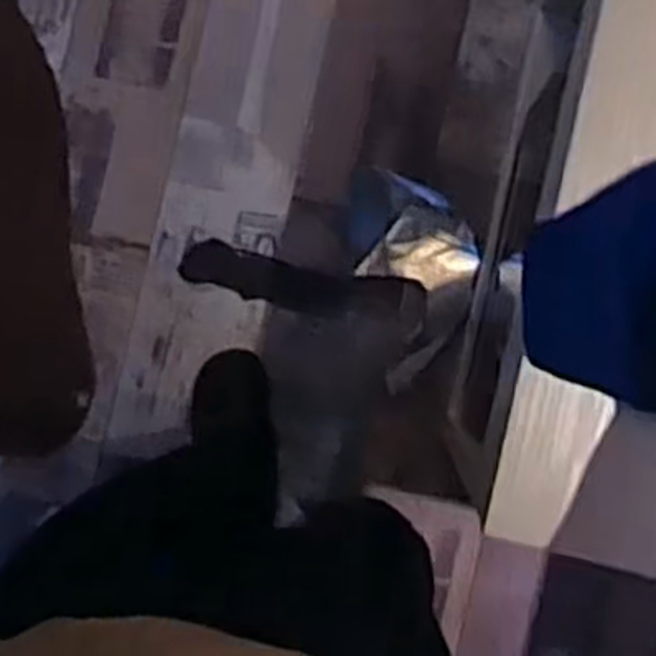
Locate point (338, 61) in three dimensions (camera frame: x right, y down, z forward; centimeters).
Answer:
(1.4, -34.6, 137.1)

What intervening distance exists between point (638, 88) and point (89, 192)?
0.855 m

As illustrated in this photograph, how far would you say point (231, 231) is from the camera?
1.367 metres

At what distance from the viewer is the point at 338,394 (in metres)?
1.364

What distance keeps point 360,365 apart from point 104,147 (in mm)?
436

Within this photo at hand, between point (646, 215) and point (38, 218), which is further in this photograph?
point (38, 218)

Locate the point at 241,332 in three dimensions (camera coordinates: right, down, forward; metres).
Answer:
(-0.111, 0.005, 1.365)

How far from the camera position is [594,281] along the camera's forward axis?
0.696 m

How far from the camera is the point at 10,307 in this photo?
1361 mm

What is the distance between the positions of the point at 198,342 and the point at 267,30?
417 millimetres

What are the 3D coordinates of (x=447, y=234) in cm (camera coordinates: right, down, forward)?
(15.1, -11.9, 135.3)

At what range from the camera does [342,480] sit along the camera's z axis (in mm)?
1352

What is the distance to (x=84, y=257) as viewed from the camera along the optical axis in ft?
4.494

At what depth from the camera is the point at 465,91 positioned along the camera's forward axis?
1.354 meters

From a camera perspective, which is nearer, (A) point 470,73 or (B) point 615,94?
(B) point 615,94

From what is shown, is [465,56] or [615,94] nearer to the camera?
[615,94]

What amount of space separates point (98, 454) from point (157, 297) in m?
0.214

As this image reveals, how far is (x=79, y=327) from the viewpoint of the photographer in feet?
4.496

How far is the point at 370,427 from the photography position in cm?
135.6

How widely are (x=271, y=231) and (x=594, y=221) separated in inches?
28.12

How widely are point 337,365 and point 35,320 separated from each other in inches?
15.44
